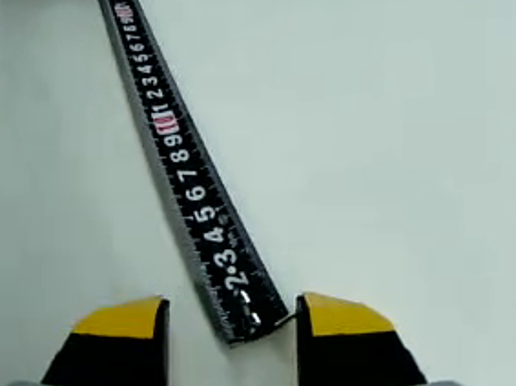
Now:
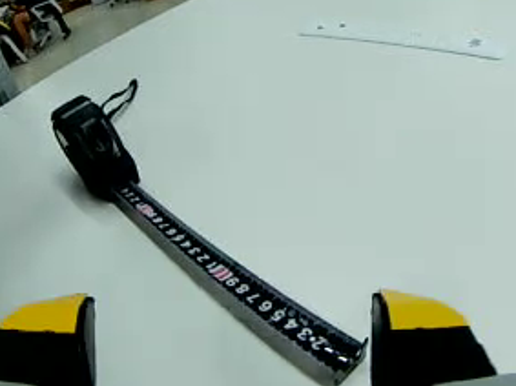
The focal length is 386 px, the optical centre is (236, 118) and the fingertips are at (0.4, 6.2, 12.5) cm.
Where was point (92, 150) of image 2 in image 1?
out of view
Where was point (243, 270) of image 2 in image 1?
[193, 130]
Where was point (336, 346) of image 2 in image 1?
[255, 296]
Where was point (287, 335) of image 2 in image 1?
[200, 250]
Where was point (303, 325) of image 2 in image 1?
[229, 243]
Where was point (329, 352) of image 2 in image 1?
[243, 300]
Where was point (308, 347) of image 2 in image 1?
[219, 281]
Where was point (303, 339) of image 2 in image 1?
[219, 265]
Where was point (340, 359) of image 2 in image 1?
[251, 318]
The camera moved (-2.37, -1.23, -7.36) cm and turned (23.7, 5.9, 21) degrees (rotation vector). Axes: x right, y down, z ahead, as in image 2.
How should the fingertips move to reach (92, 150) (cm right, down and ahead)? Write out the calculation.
Match in image 1: out of view, so can't triangulate
Depth by eye ≈ 32.3 cm
Right of the camera ≈ -12.8 cm
Down from the camera ≈ 2.8 cm
From the fingertips = (right, down, depth) - fingertips = (-12.8, 2.8, 32.3) - (0.4, 6.2, 12.5) = (-13.2, -3.4, 19.8) cm
Between the fingers? no
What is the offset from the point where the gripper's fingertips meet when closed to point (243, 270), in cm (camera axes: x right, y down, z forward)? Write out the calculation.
Match in image 1: (193, 130)
Lens distortion: small
Without the rotation = (193, 130) rotated by (-23.7, -5.9, -21) degrees = (185, 325)
Parallax in x = 185 - 243 = -58 px
Pixels from centre = 185 - 236 = -51 px
Depth = (focal length * move right - pixels from centre * move ahead) / parallax = (386 * (-2.37) - (-51) * (-7.36)) / (-58) = (-914.82 - 375.36) / (-58) = -1290.18 / (-58) = 22.2 cm
Right of the camera ≈ 0.4 cm
Down from the camera ≈ 9.3 cm
From the fingertips = (right, down, depth) - fingertips = (0.4, 9.3, 22.2) - (0.4, 6.2, 12.5) = (0.0, 3.1, 9.7) cm
Between the fingers? no
